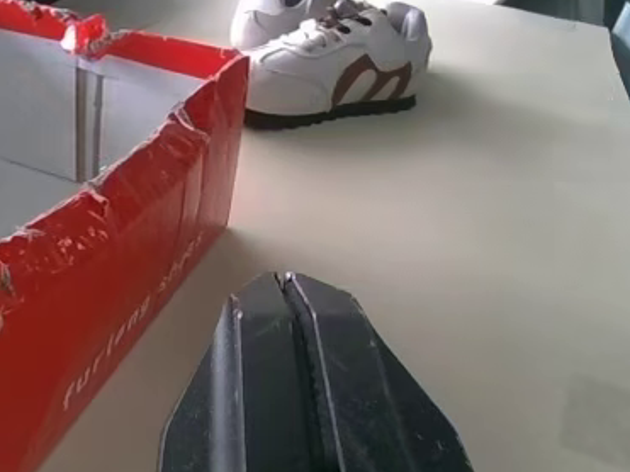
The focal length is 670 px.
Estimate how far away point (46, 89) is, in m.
0.24
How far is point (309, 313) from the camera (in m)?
0.08
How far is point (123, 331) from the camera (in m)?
0.17
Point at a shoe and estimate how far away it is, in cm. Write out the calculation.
Position in the image: (357, 60)
Opposite edges: (327, 12), (344, 116)
Size in the image = sqrt((344 - 327)^2 + (116 - 12)^2) = 105 px
Actual size: about 5.7 cm
Depth = focal length * actual size / size in the image = 670 * 5.7 / 105 = 36.4 cm
